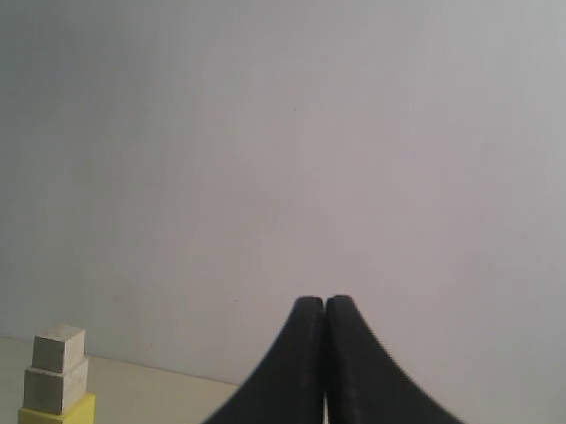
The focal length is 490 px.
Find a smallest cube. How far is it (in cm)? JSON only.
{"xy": [58, 349], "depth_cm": 58.2}
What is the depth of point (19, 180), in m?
0.96
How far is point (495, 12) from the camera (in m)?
0.81
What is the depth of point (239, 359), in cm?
94.8
